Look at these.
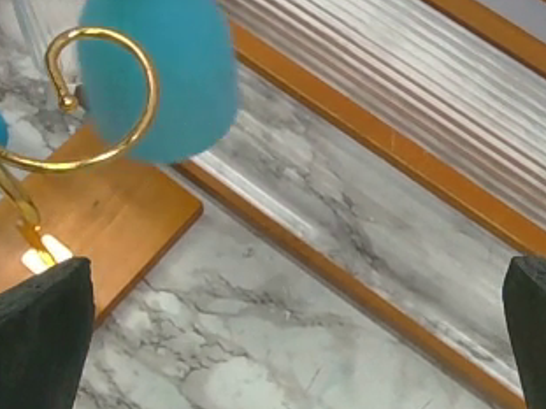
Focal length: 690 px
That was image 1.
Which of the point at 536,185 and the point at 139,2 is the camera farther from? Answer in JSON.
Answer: {"result": "point at 536,185"}
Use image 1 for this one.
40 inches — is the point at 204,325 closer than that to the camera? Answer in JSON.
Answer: {"result": true}
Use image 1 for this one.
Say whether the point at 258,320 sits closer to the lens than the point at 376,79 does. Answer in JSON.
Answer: {"result": true}
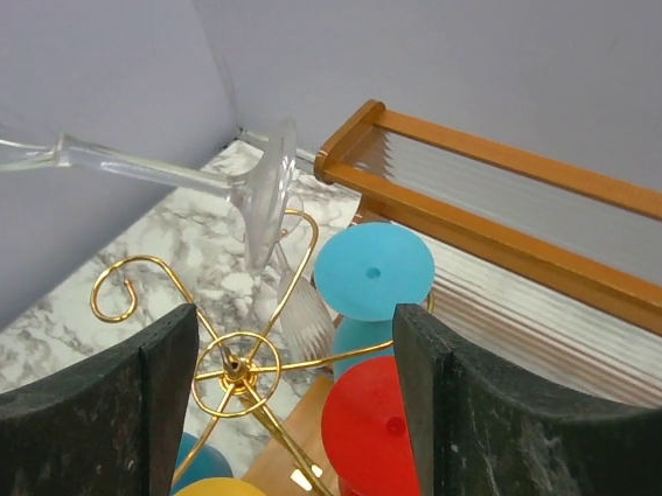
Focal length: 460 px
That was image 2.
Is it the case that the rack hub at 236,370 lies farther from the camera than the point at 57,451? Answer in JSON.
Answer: {"result": true}
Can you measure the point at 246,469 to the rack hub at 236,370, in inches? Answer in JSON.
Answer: {"result_in": 13.3}
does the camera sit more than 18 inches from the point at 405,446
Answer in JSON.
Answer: {"result": false}
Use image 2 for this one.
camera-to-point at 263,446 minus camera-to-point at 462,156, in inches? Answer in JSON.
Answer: {"result_in": 5.5}
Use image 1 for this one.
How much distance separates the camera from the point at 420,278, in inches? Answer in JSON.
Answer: {"result_in": 21.7}
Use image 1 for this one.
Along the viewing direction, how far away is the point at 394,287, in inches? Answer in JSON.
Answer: {"result_in": 21.5}
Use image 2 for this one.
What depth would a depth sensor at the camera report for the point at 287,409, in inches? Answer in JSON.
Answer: {"result_in": 23.2}
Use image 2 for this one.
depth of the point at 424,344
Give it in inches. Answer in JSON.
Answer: {"result_in": 4.4}
